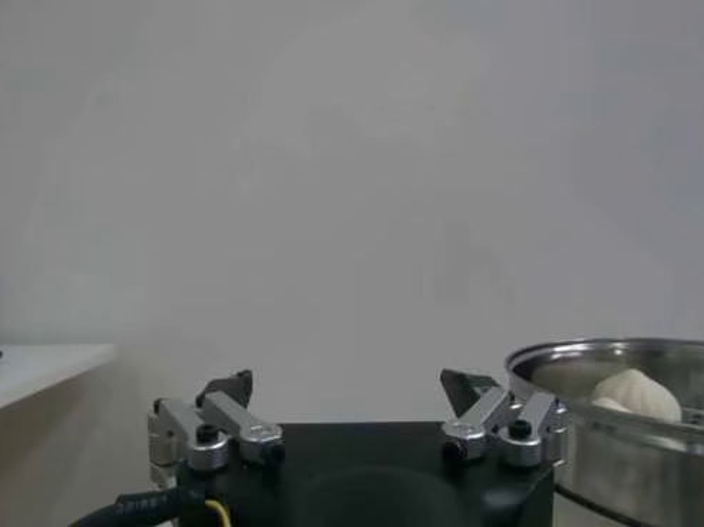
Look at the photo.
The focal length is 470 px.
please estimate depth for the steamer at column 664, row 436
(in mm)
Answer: 291 mm from the camera.
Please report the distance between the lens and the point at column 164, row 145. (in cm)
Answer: About 64.1 cm from the camera.
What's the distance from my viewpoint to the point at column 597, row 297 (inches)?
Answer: That's 26.3 in.
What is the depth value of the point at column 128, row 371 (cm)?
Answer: That's 65.0 cm.
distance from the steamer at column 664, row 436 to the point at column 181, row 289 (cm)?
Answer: Looks like 56.0 cm.
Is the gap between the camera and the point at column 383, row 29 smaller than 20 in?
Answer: no
